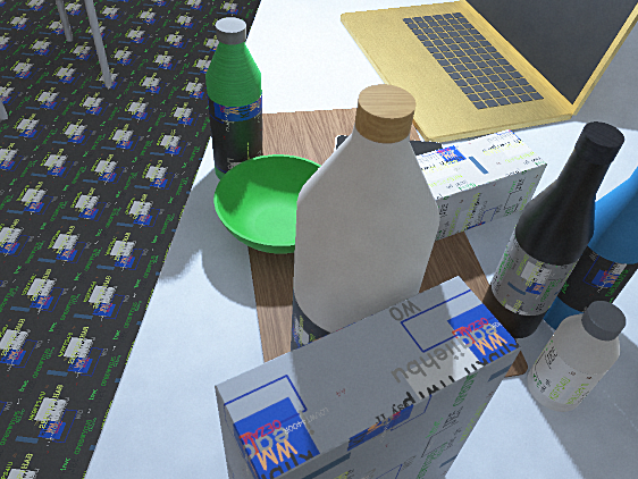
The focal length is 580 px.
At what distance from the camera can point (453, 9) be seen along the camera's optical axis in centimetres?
101.8

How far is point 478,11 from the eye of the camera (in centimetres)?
99.6

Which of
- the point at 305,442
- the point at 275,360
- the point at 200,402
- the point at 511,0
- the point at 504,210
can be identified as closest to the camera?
the point at 305,442

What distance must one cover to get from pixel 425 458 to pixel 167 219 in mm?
1481

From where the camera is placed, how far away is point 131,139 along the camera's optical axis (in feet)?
6.591

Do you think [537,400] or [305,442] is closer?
[305,442]

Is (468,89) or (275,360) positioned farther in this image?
(468,89)

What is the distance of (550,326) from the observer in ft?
1.944

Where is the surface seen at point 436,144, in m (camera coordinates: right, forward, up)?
(0.154, 0.763, 0.125)

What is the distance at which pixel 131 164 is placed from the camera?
192.4 centimetres

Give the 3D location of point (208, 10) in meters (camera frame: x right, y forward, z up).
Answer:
(-0.499, 2.637, 1.032)

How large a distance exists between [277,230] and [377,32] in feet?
1.527

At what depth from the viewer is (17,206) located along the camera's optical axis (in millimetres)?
1770

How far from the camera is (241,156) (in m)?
0.668

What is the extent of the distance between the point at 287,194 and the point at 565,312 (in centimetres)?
32.6

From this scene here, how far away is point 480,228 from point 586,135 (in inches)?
10.43

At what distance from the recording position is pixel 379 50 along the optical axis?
91.0 cm
